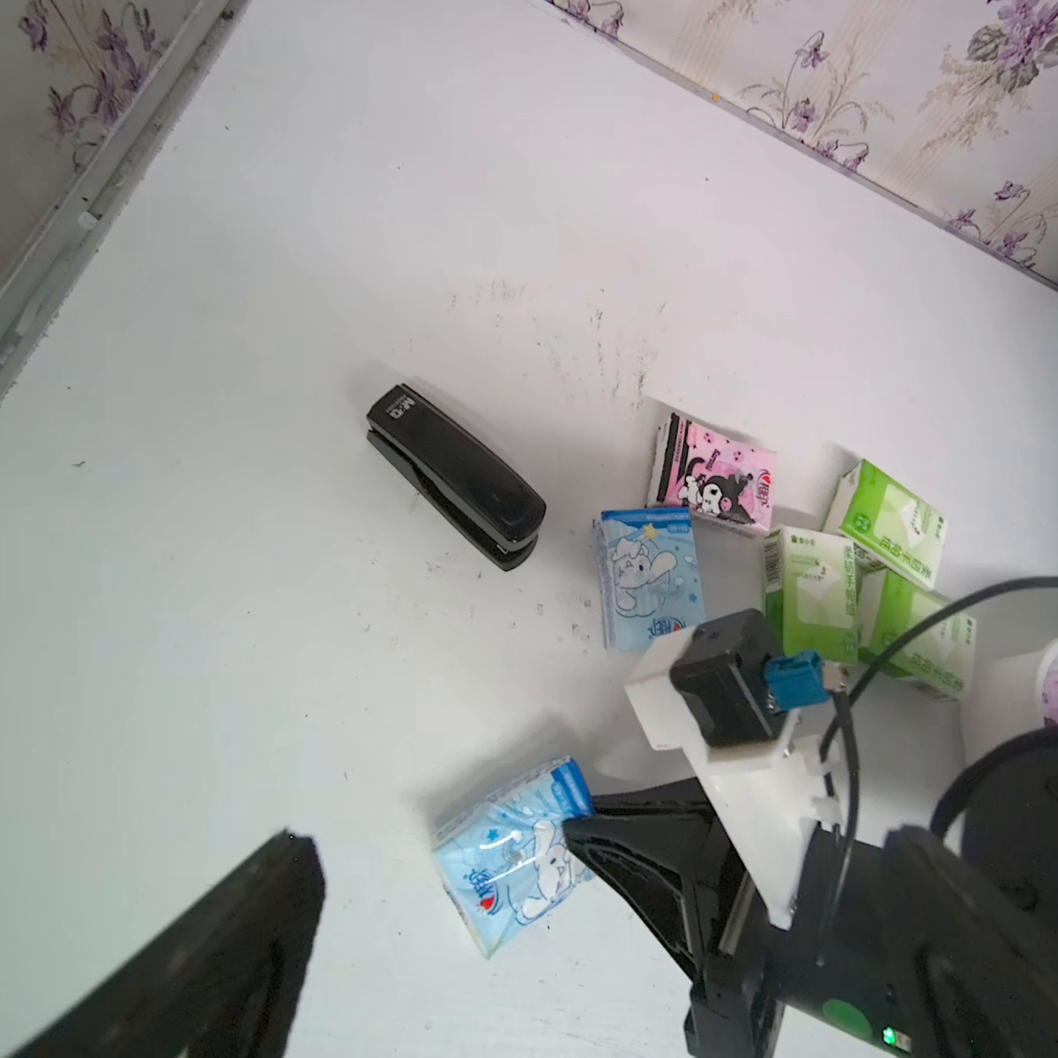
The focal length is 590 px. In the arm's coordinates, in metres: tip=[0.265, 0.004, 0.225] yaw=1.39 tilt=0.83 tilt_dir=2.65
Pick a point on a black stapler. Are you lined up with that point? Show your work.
Black stapler: pixel (487, 501)
Where the gripper would land, going straight down: (462, 768)
Error right in the picture ≈ 0.000 m
Error up in the picture ≈ 0.118 m
Picture right, in the arm's axes = (cos(yaw), sin(yaw)) = (cos(1.39), sin(1.39)) = (0.180, 0.984)
Picture up, in the arm's axes = (-sin(yaw), cos(yaw)) = (-0.984, 0.180)
Move = error right · picture right + error up · picture up = 0.000 · (0.180, 0.984) + 0.118 · (-0.984, 0.180) = (-0.116, 0.021) m
Goal = tip + move = (0.265, 0.004) + (-0.116, 0.021) = (0.149, 0.025) m
Length of the move = √((-0.116)² + 0.021²) = 0.118 m
Lined up (within 0.02 m)? 0.118 ≥ 0.02, so no
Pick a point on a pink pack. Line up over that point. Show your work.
Pink pack: pixel (711, 468)
Where the gripper would land, going straight down: (462, 768)
Error right in the picture ≈ 0.131 m
Error up in the picture ≈ 0.155 m
Picture right, in the arm's axes = (cos(yaw), sin(yaw)) = (cos(1.39), sin(1.39)) = (0.180, 0.984)
Picture up, in the arm's axes = (-sin(yaw), cos(yaw)) = (-0.984, 0.180)
Move = error right · picture right + error up · picture up = 0.131 · (0.180, 0.984) + 0.155 · (-0.984, 0.180) = (-0.129, 0.157) m
Goal = tip + move = (0.265, 0.004) + (-0.129, 0.157) = (0.136, 0.161) m
Length of the move = √((-0.129)² + 0.157²) = 0.203 m
Lined up to begin with (within 0.02 m)? 0.203 ≥ 0.02, so no
